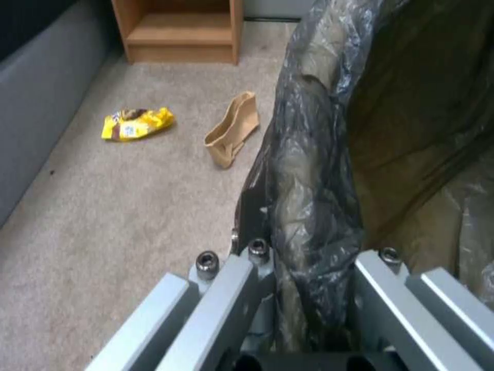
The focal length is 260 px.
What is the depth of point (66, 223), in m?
0.527
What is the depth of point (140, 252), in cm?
48.8
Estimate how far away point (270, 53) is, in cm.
93.3
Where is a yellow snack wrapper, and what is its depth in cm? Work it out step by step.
Position in the image: (127, 125)
Edge pixels: (103, 126), (173, 122)
Span in pixels = √((173 − 103)² + (126 − 122)²) = 70 px
Real span ≈ 18.3 cm
Depth = focal length × real span / span in pixels = 260 × 18.3 / 70 = 68.0 cm
